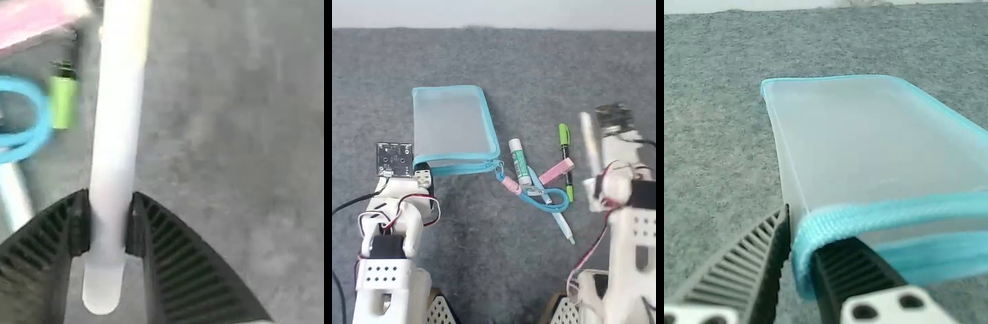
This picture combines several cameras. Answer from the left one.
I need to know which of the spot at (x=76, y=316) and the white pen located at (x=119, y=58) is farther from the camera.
The spot at (x=76, y=316)
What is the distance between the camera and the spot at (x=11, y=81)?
Roughly 191mm
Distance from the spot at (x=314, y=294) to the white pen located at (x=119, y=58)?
Roughly 193mm
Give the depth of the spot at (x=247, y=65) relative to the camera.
Roughly 217mm
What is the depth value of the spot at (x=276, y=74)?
Roughly 220mm
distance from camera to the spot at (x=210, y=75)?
Roughly 214mm
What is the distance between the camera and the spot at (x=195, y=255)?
Roughly 105mm
